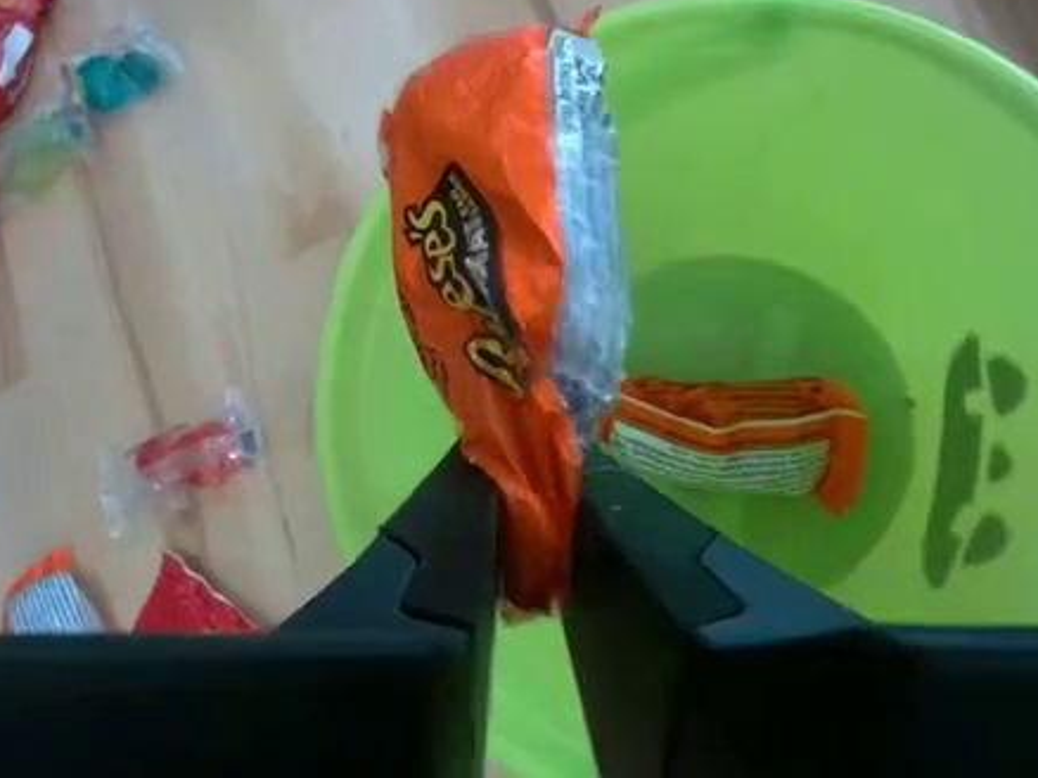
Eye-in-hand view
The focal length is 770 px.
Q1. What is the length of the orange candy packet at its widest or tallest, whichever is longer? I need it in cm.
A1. 6.5

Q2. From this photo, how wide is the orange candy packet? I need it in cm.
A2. 2.6

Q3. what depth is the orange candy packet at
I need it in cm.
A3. 8.2

